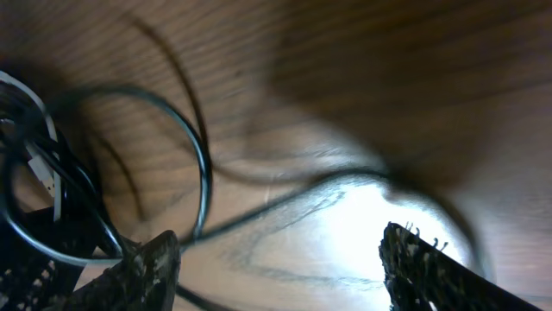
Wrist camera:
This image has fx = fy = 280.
Of the two, point <20, 31> and point <303, 37>, the farther is point <20, 31>.
The image puts point <399, 252> at a depth of 8.3 centimetres.
As for point <498, 25> and point <337, 149>, the farther away is point <337, 149>.
The camera is separated from point <18, 22> by 15.2 centimetres.
In camera coordinates, point <269, 52> has a depth of 10.7 centimetres.
